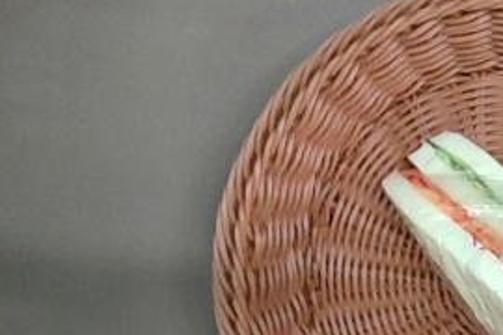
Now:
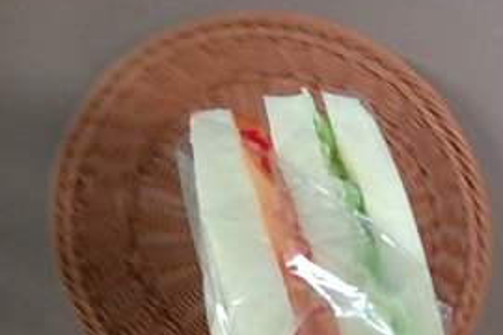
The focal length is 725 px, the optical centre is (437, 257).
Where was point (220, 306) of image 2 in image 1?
moved
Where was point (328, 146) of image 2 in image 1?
moved
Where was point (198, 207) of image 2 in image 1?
moved
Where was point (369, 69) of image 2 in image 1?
out of view
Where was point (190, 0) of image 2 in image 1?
out of view
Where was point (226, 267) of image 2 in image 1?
moved
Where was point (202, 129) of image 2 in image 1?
moved
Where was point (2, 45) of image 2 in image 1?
[123, 91]
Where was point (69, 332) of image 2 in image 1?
out of view
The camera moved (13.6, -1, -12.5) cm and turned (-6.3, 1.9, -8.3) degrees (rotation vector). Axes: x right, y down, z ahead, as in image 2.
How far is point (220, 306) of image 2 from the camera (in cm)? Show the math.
Match in image 1: it moved, so can't triangulate
Estimated depth: about 14.0 cm
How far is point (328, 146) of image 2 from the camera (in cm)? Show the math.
Match in image 1: it moved, so can't triangulate
Estimated depth: about 16.1 cm
